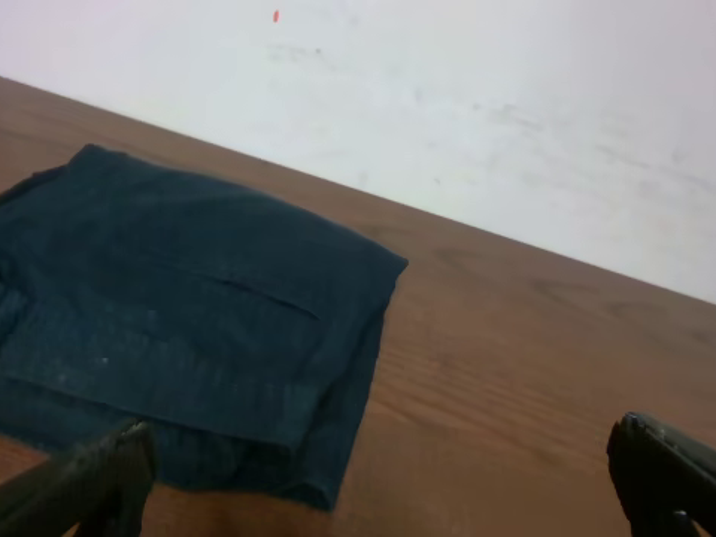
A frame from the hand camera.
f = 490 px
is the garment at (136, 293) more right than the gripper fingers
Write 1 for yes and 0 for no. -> 0
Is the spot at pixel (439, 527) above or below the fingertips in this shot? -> below
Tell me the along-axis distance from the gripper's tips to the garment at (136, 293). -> around 17.5cm
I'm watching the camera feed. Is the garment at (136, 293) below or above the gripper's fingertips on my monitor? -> above
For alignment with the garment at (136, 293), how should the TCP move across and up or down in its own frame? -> 14.3cm left / 6.3cm down
